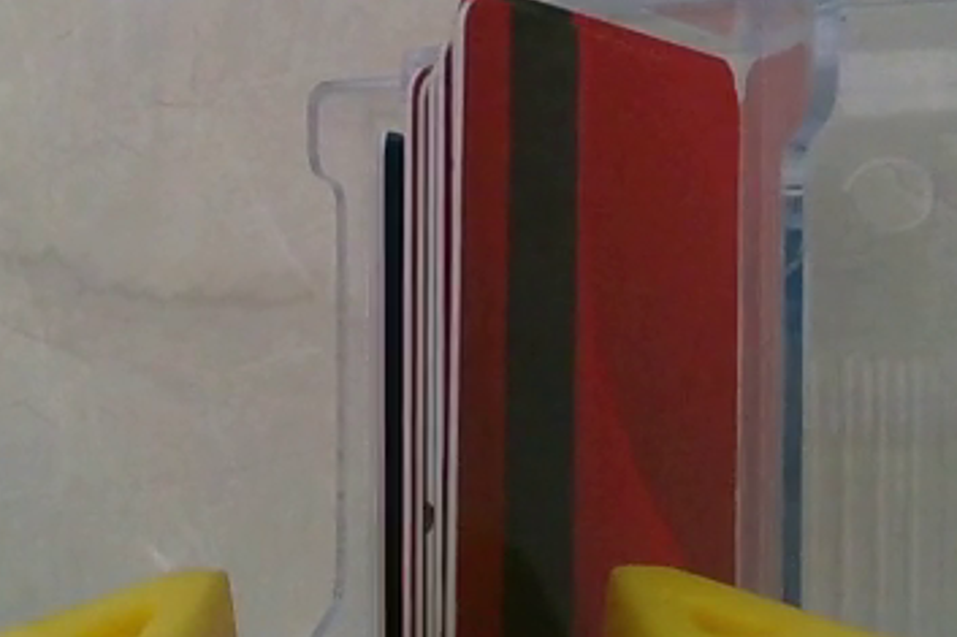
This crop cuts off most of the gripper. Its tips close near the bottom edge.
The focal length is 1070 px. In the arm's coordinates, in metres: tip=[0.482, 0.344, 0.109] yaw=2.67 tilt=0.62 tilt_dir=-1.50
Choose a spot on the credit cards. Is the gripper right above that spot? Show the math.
Credit cards: at (589, 383)
Spot straight below the gripper: (416, 624)
Offset right in the image ≈ 0.014 m
Offset up in the image ≈ 0.021 m
Image right, in the arm's axes = (cos(yaw), sin(yaw)) = (cos(2.67), sin(2.67)) = (-0.891, 0.454)
Image up, in the arm's axes = (-sin(yaw), cos(yaw)) = (-0.454, -0.891)
Move = offset right × image right + offset up × image up = 0.014 × (-0.891, 0.454) + 0.021 × (-0.454, -0.891) = (-0.022, -0.012) m
Target = tip + move = (0.482, 0.344) + (-0.022, -0.012) = (0.460, 0.332) m
Length of the move = √((-0.022)² + (-0.012)²) = 0.025 m
Lined up (within 0.02 m)? 0.025 ≥ 0.02, so no
